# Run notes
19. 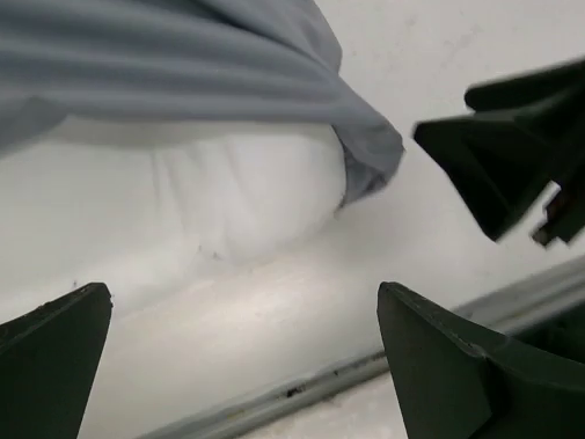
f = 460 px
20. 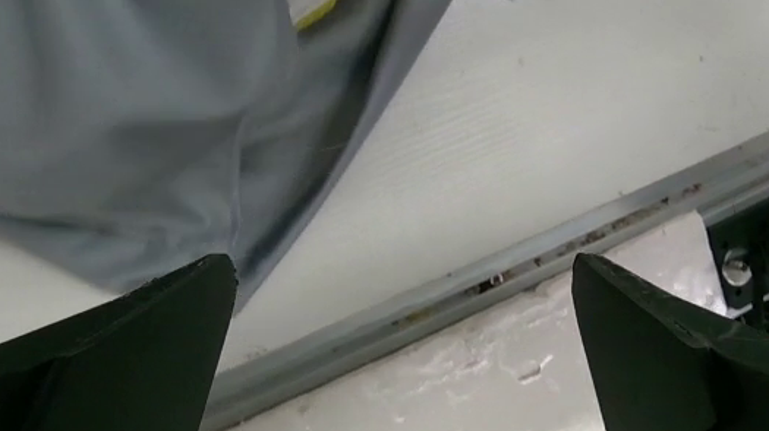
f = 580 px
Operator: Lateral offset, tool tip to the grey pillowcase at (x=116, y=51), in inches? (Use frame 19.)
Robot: 3.2 to the left
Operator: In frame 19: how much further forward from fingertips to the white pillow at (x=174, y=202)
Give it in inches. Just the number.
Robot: 5.7
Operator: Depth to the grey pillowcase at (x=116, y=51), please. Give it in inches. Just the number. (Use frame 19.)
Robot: 10.9
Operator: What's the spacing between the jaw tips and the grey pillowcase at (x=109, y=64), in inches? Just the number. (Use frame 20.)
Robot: 6.1
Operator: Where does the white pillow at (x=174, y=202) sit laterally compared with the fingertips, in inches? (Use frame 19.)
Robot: 2.1 to the left
